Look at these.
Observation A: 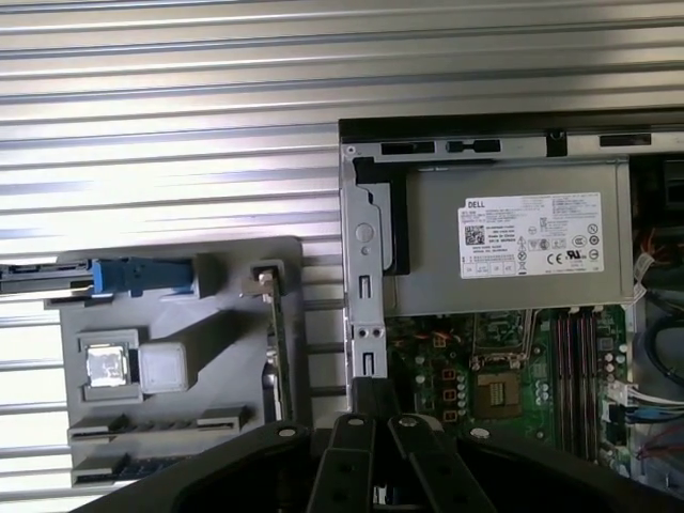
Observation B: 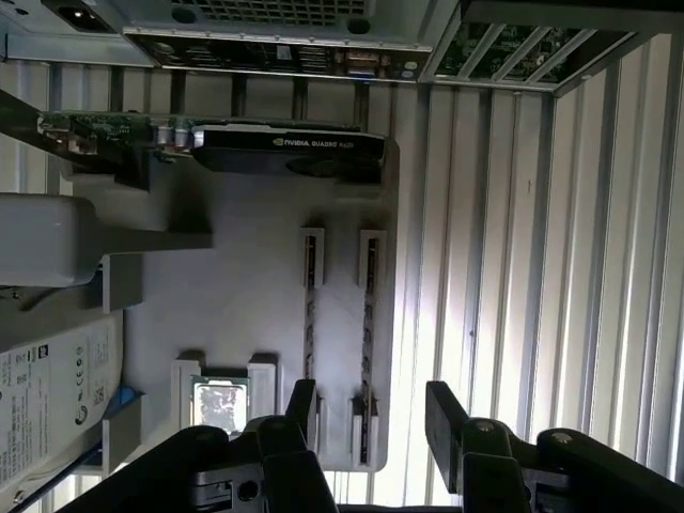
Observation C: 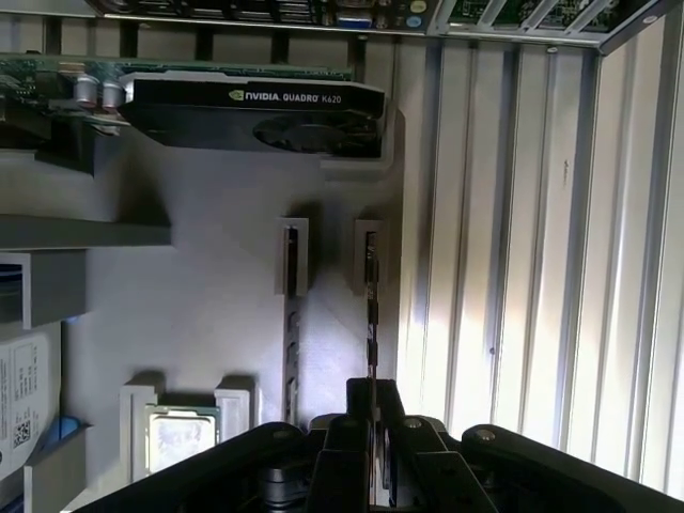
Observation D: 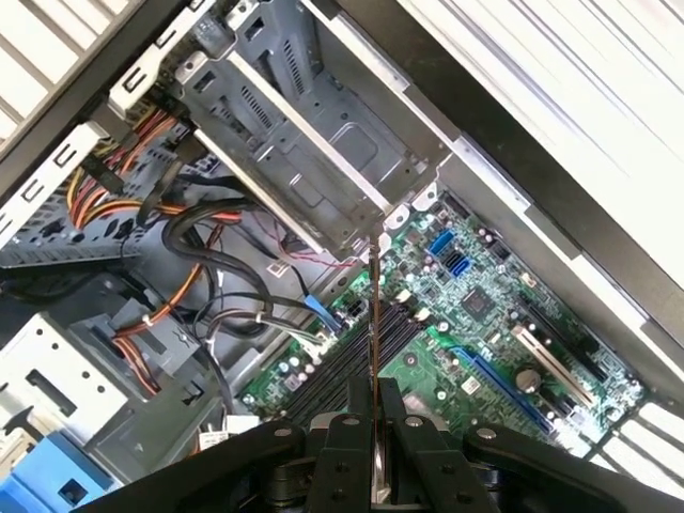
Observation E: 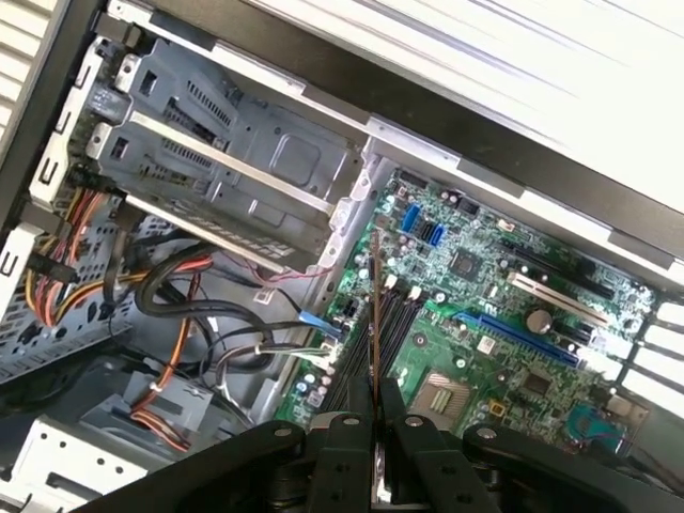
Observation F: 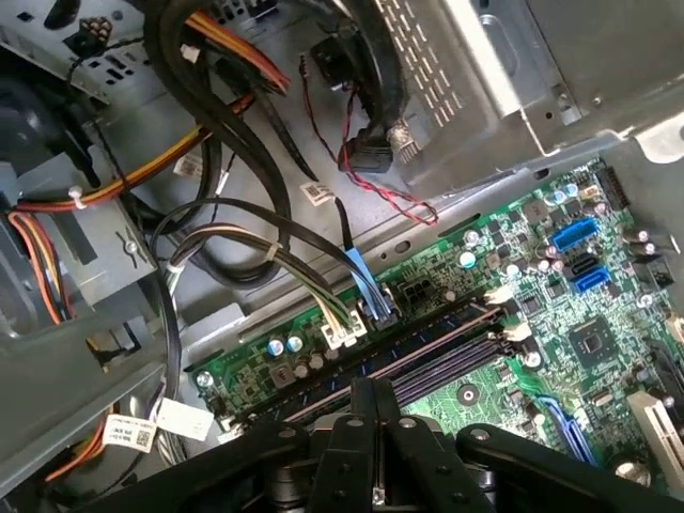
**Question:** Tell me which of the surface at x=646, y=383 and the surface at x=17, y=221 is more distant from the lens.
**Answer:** the surface at x=646, y=383

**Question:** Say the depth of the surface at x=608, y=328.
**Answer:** 22.2 cm

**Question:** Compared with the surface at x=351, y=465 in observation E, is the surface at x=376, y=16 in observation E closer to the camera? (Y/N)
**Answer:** N

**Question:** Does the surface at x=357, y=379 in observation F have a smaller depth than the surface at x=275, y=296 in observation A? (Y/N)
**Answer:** Y

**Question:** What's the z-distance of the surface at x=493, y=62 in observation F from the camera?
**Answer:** 8.4 cm

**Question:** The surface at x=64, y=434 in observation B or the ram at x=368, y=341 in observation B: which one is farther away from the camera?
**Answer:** the ram at x=368, y=341 in observation B

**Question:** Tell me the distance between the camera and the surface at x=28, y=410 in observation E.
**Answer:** 23.0 cm

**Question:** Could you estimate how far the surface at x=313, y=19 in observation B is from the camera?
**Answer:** 19.2 cm

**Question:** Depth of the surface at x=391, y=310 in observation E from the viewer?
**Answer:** 34.0 cm

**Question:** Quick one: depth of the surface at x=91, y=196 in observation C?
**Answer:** 21.1 cm

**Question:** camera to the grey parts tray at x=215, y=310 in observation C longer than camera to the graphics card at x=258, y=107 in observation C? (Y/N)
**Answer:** Y

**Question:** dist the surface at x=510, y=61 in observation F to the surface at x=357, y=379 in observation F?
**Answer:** 18.9 cm

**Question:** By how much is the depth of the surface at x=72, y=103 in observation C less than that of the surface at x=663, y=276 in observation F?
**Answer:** 6.3 cm

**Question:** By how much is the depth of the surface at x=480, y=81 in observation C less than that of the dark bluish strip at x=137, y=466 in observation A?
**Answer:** 15.5 cm

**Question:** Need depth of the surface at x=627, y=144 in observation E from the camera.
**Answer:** 34.6 cm

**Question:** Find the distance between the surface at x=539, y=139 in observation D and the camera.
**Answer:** 34.9 cm

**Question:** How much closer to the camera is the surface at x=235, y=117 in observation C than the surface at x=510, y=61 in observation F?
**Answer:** 8.4 cm

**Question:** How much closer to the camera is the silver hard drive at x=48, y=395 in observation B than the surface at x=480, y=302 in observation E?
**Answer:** 14.4 cm

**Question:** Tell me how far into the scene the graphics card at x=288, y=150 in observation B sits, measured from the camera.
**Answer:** 19.0 cm

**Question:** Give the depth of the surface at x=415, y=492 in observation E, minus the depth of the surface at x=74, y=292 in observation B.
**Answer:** -12.8 cm

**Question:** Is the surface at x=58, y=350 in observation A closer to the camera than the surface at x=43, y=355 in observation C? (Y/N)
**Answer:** N

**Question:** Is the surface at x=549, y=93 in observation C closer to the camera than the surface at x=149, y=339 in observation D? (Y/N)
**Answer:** Y

